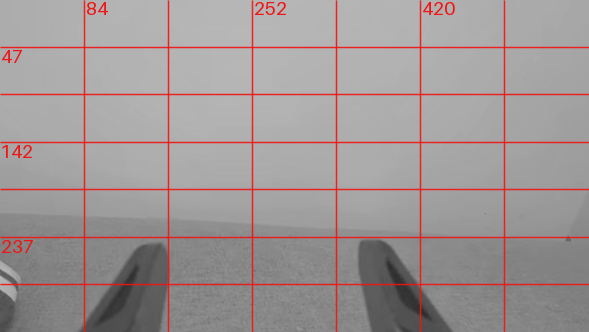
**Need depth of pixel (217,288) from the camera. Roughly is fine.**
33 cm from the camera.

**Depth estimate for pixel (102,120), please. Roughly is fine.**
Close to 56 cm.

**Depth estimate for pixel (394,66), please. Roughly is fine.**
62 cm or so.

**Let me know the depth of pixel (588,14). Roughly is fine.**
65 cm or so.

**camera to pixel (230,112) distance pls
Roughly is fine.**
Somewhere near 60 cm.

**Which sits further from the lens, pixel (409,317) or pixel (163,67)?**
Farther: pixel (163,67)

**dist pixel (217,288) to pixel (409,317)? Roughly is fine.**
Estimated: 27 cm.

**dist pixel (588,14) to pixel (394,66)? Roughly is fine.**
That's roughly 28 cm.

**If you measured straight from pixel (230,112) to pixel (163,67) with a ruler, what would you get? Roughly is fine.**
Close to 10 cm.

